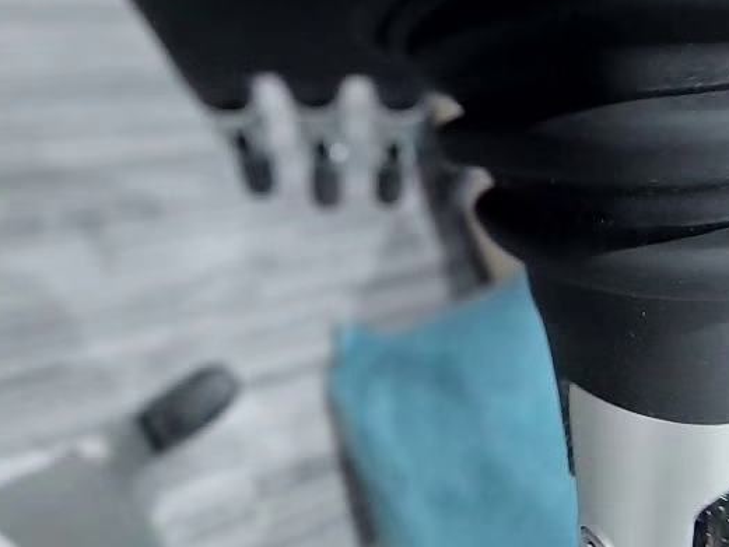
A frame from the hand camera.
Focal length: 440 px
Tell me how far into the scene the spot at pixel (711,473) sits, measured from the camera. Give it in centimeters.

9.2 cm

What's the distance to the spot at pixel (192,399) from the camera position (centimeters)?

58.4 cm

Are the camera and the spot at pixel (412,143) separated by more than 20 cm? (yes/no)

no

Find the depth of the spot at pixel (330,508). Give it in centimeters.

58.9 cm

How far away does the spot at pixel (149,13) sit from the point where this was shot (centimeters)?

7.3 cm

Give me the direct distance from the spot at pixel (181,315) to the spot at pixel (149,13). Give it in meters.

0.592 m

